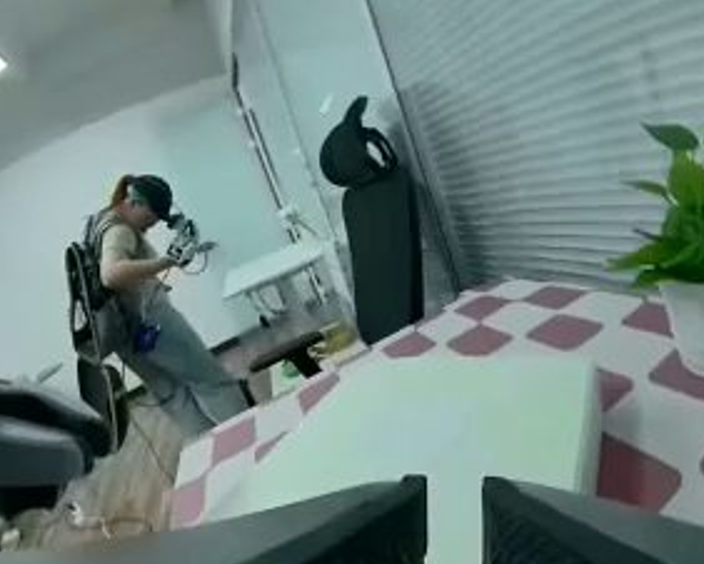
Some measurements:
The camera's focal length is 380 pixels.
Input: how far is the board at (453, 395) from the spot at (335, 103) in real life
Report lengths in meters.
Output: 1.161 meters.
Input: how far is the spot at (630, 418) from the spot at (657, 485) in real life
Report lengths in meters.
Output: 0.071 meters.
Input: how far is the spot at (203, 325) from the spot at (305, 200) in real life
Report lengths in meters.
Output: 2.071 meters.
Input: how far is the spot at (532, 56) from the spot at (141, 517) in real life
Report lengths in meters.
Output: 2.341 meters.
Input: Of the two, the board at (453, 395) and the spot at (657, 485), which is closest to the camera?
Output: The spot at (657, 485).
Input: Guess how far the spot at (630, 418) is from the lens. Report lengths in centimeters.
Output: 23.5 centimeters.
